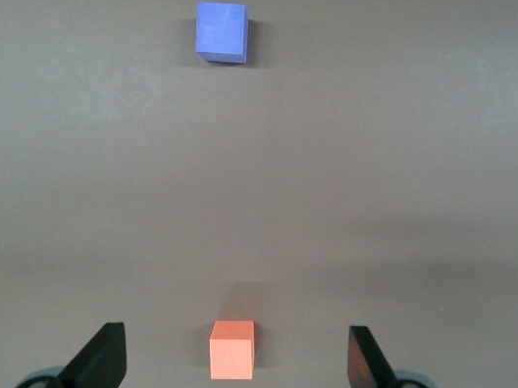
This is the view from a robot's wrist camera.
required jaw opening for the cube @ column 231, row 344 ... 0.063 metres
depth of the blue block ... 0.473 metres
